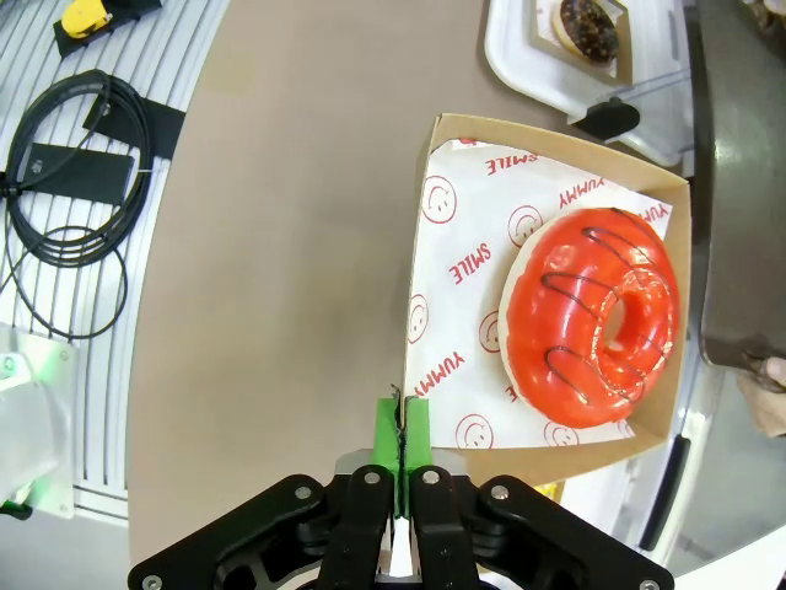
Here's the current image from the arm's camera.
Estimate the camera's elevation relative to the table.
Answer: About 38.0cm.
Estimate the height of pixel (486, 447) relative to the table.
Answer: About 22.7cm.
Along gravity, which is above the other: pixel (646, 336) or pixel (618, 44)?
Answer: Pixel (646, 336).
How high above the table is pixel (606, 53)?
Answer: About 3.1cm.
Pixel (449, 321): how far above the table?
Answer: About 22.8cm.
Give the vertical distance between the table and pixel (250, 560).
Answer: About 29.7cm.
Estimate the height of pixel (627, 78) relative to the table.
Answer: About 2.8cm.
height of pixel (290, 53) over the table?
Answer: About 0.0cm.
